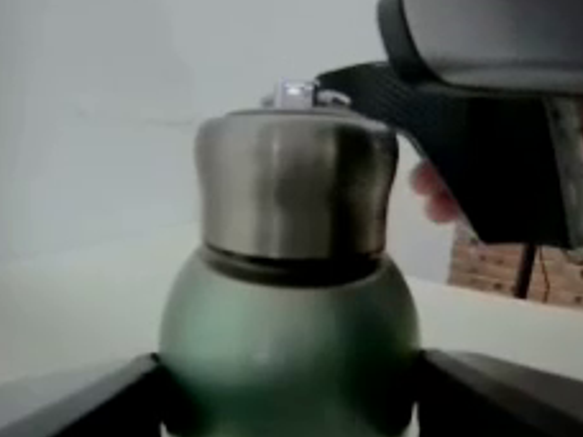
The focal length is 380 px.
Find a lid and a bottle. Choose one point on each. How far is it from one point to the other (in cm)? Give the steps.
Lid: pixel (300, 172), depth ≈ 8.4 cm
Bottle: pixel (287, 330), depth ≈ 8.5 cm
Gap in the image plane ≈ 3.7 cm
Depth gap = 8.5 - 8.4 = 0.1 cm
Straight-line distance = sqrt(gap in the image plane^2 + depth gap^2) = sqrt(3.7^2 + 0.1^2) = 3.7 cm
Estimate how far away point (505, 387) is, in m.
0.08
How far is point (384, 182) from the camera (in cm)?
9.5
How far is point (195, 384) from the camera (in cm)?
9.0
